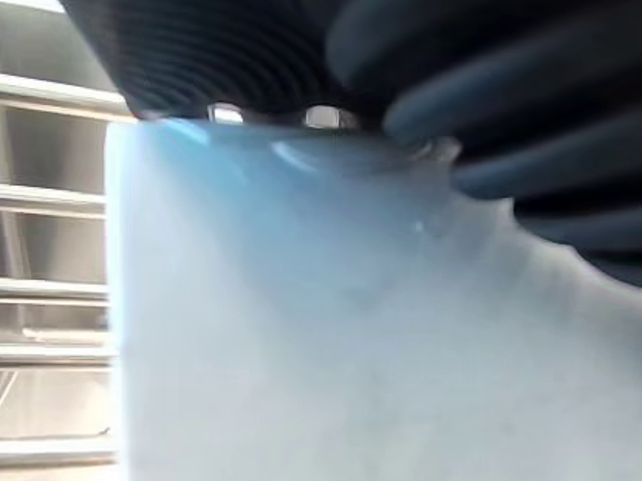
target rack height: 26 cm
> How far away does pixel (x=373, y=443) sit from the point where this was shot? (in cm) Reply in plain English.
Its depth is about 7.1 centimetres.
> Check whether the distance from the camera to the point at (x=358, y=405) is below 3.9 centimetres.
No
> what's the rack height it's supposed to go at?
26 cm
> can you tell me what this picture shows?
a blurry close-up of a pale, bluish-white smooth surface with black ribbed gripper parts along the top and shiny metal bars on the left.
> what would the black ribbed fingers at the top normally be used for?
gripping and holding things
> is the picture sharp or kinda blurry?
pretty blurry
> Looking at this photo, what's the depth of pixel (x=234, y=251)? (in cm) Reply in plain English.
I'd say 7.5 centimetres.
